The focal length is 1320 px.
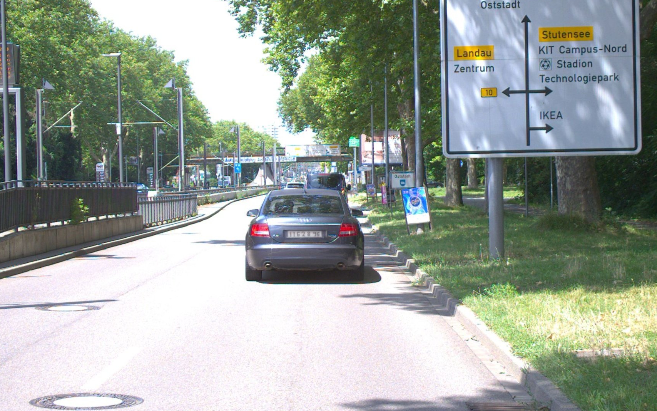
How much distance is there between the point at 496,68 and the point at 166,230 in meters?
18.6

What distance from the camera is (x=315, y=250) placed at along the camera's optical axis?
750 inches

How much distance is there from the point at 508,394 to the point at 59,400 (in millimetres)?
3276

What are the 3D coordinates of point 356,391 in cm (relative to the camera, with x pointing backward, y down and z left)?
(-981, 137, -21)

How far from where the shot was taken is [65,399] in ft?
31.3

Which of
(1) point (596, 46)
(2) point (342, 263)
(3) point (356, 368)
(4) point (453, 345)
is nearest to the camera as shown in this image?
(3) point (356, 368)

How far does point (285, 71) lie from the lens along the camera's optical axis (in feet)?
242

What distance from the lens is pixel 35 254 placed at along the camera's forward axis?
24093 millimetres

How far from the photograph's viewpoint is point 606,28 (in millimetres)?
21679

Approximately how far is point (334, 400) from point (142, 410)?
1397mm

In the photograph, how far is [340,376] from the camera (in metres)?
10.6

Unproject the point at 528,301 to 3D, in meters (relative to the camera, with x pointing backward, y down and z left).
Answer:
(-14.78, 1.06, -2.24)

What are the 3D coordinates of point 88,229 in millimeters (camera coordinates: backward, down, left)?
(-29073, 523, 5293)

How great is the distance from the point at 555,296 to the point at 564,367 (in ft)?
17.2

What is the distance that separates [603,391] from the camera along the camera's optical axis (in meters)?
8.72

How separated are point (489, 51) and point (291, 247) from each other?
17.4 ft

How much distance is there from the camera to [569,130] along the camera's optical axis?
71.4 ft

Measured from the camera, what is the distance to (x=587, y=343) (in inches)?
432

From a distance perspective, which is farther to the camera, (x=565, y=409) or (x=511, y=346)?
(x=511, y=346)

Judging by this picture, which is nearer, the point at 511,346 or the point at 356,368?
the point at 356,368

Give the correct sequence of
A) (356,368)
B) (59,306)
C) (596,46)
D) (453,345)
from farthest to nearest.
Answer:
(596,46)
(59,306)
(453,345)
(356,368)

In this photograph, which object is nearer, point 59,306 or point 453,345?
point 453,345

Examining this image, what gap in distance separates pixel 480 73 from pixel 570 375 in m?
13.1
